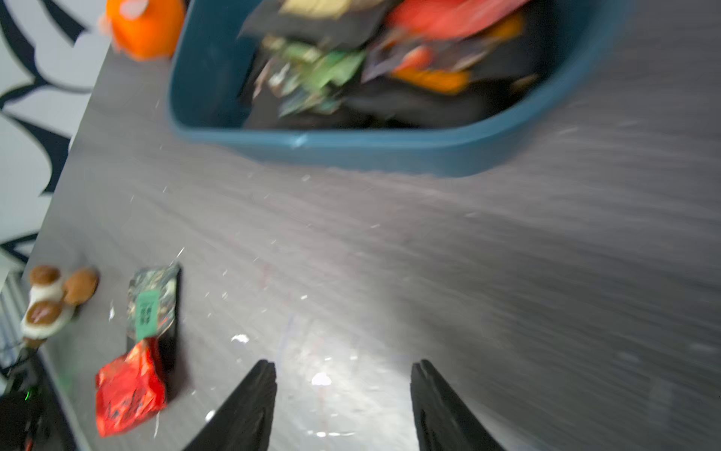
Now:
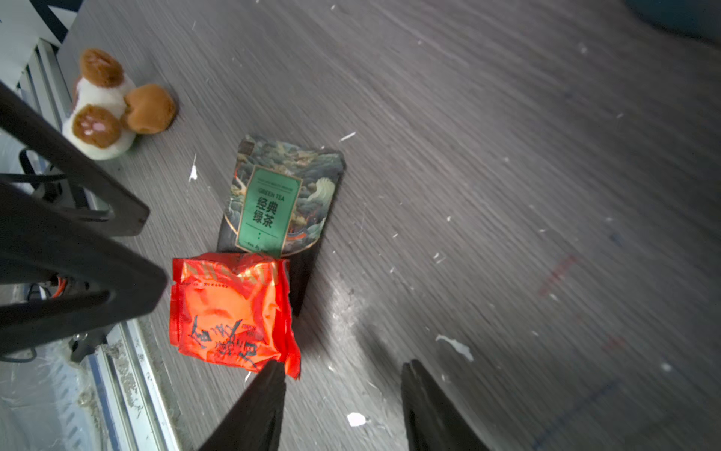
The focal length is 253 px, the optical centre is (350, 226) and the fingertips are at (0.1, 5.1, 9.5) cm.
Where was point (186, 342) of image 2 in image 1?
[106, 426]
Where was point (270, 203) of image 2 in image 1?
[147, 309]
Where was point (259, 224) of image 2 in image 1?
[144, 325]
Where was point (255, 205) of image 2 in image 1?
[140, 314]
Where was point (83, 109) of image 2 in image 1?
[32, 306]
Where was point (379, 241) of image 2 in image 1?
[201, 301]
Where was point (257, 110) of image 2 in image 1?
[139, 259]
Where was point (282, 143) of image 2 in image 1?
[149, 272]
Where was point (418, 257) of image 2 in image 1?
[217, 300]
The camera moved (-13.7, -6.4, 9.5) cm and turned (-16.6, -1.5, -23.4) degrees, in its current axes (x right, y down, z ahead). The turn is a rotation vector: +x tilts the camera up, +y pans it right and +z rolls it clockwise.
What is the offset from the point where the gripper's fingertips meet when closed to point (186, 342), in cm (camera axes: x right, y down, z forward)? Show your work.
In image 1: (106, 426)
Lens distortion: small, but non-square pixels can throw off triangulation
Depth by eye ~ 14.3 cm
Right of the camera ~ -9.3 cm
Down from the camera ~ 6.1 cm
Offset = (right, down, depth) - fingertips = (-9.3, 6.1, 14.3) - (0.1, 5.1, 9.5) = (-9.4, 1.0, 4.8) cm
Between the fingers? no
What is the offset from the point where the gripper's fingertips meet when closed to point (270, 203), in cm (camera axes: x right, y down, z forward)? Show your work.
In image 1: (147, 309)
Lens distortion: small
With the camera's turn undone = (147, 309) rotated by (16.6, 1.5, 23.4) degrees = (157, 152)
Disparity in x = 157 - 270 = -113 px
Pixels from centre = 157 - 350 = -193 px
Depth = (focal length * move right - pixels from centre * move ahead) / disparity = (253 * (-13.7) - (-193) * 9.5) / (-113) = (-3466.1 - (-1833.5)) / (-113) = -1632.6 / (-113) = 14.4 cm
Right of the camera = (x - centre x) * depth / focal length = (270 - 350) * 14.4 / 253 = -4.6 cm
Down from the camera = (y - centre y) * depth / focal length = (203 - 226) * 14.4 / 253 = -1.3 cm
Offset = (right, down, depth) - fingertips = (-4.6, -1.3, 14.4) - (0.1, 5.1, 9.5) = (-4.7, -6.4, 4.9) cm
Between the fingers? no
